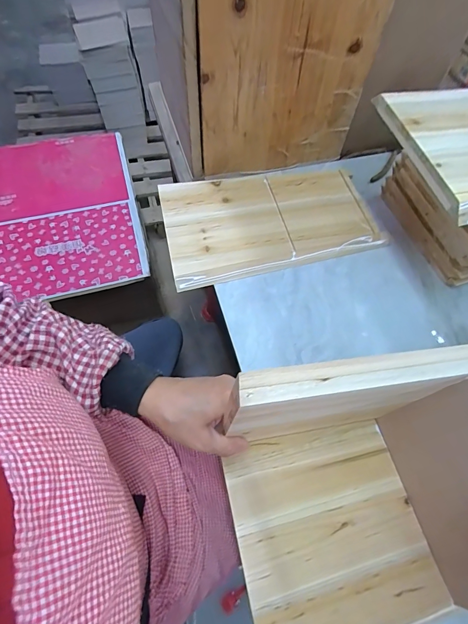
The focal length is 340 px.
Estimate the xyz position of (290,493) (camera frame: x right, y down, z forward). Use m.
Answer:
(0.064, 0.206, 0.383)

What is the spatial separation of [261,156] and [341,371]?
54.3 centimetres

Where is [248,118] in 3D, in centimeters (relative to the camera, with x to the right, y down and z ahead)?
(2.5, -32.9, 57.4)

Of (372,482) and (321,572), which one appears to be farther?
(372,482)

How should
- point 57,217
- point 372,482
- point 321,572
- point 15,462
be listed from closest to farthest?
point 15,462
point 321,572
point 372,482
point 57,217

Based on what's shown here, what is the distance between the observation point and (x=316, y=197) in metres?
0.618

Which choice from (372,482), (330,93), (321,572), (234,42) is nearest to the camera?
(321,572)

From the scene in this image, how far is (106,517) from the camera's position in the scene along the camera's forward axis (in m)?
0.217

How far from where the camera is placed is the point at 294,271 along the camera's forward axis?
0.552 metres

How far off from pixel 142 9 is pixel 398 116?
1489 mm

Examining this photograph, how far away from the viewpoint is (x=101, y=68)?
1305 mm

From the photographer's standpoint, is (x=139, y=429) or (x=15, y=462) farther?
(x=139, y=429)

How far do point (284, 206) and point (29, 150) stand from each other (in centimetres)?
95.4

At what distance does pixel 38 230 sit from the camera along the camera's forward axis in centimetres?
93.2

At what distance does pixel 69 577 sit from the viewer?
0.173 metres

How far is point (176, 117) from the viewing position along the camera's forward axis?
804 millimetres

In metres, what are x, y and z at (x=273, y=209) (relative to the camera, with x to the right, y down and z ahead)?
(0.069, -0.182, 0.598)

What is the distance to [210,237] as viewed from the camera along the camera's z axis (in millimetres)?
562

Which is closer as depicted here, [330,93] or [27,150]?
[330,93]

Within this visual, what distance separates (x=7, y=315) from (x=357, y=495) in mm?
415

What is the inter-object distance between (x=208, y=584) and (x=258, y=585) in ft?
0.562

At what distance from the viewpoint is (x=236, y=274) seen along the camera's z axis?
54.2cm

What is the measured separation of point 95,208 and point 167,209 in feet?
1.647
